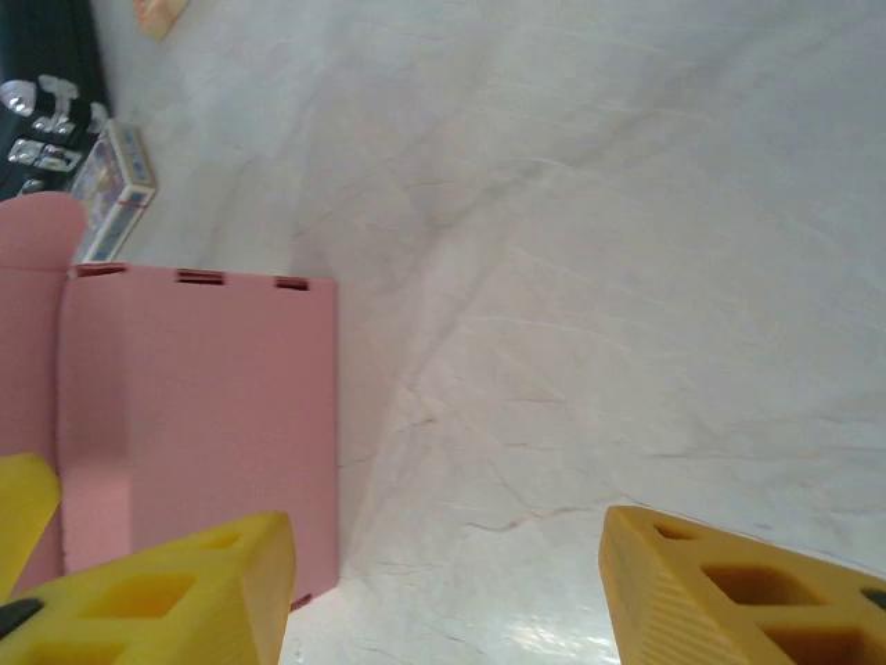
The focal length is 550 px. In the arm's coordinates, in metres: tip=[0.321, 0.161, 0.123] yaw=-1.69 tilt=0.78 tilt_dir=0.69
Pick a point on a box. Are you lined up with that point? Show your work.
Box: pixel (115, 186)
Where the gripper would land, going straight down: (635, 449)
Error right in the image ≈ -0.333 m
Error up in the image ≈ 0.150 m
Image right, in the arm's axes = (cos(yaw), sin(yaw)) = (cos(-1.69), sin(-1.69)) = (-0.119, -0.993)
Image up, in the arm's axes = (-sin(yaw), cos(yaw)) = (0.993, -0.119)
Move = error right × image right + error up × image up = -0.333 × (-0.119, -0.993) + 0.150 × (0.993, -0.119) = (0.189, 0.313) m
Goal = tip + move = (0.321, 0.161) + (0.189, 0.313) = (0.510, 0.474) m
Length of the move = √(0.189² + 0.313²) = 0.366 m
Lined up (within 0.02 m)? 0.366 ≥ 0.02, so no
